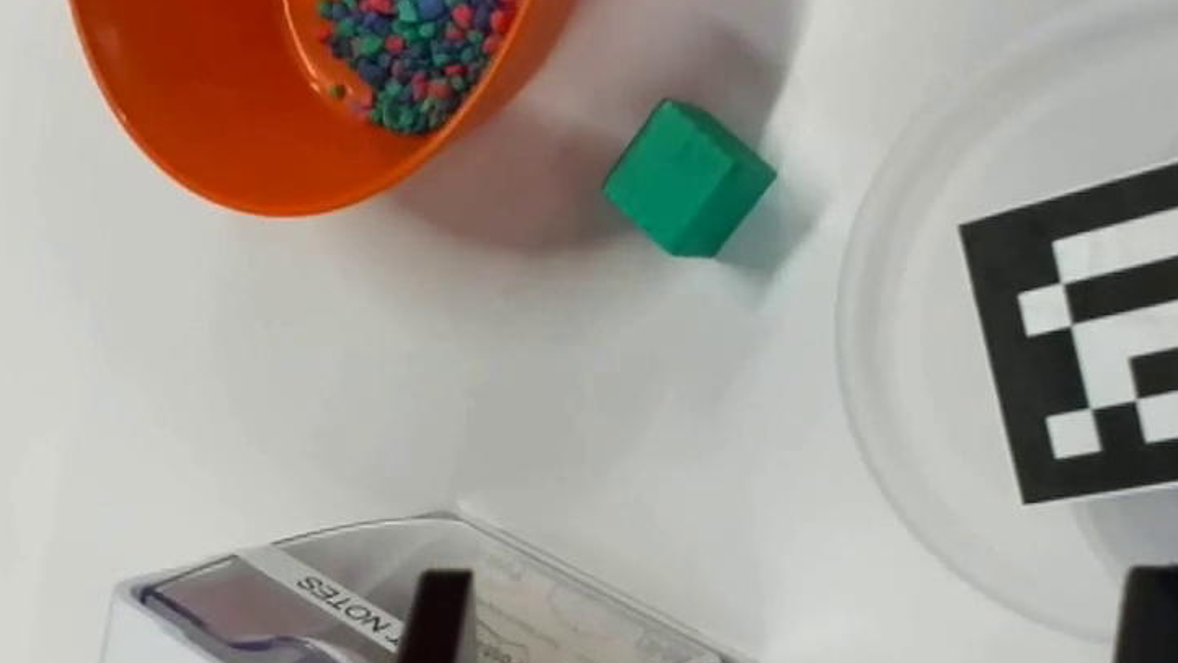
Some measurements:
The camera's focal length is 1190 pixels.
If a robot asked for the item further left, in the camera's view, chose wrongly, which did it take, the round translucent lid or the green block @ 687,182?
the round translucent lid
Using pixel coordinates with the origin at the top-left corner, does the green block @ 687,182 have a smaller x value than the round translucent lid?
yes
